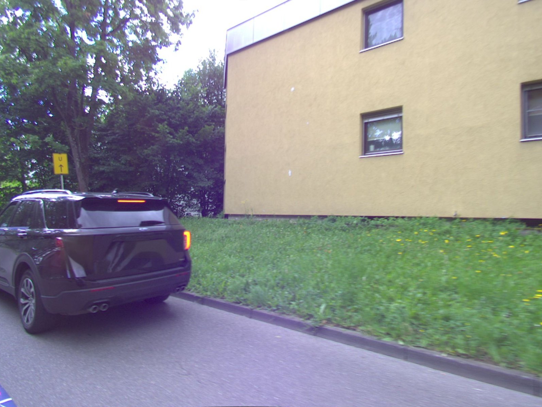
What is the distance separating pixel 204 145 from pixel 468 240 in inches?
443

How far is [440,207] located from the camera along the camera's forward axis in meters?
7.81

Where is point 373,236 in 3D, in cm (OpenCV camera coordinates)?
(201, 62, 683)

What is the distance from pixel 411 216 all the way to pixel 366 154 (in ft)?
6.05

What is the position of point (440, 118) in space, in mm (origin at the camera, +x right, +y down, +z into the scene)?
(3776, -1836, 7867)

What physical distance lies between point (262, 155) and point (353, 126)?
10.2 ft

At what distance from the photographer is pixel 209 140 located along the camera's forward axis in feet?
51.1

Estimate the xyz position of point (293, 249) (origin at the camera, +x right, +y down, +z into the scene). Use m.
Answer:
(0.44, 0.93, 7.01)

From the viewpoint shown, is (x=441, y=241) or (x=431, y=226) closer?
(x=441, y=241)

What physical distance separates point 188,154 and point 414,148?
995 centimetres

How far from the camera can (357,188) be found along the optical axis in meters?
8.96

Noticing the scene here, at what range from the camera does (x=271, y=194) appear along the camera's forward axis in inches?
420

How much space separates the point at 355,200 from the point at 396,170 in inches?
48.3

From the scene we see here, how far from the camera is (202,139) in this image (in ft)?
46.2

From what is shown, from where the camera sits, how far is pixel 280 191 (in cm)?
1044

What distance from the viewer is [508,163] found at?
7097 millimetres

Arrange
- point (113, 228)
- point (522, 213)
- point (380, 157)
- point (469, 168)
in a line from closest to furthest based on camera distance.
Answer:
point (113, 228) → point (522, 213) → point (469, 168) → point (380, 157)

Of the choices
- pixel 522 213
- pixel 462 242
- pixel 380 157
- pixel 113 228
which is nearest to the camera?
pixel 113 228

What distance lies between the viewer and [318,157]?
381 inches

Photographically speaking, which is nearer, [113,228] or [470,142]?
[113,228]

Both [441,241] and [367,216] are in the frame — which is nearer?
[441,241]

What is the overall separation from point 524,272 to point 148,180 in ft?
40.9

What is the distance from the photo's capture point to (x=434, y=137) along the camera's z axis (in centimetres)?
787
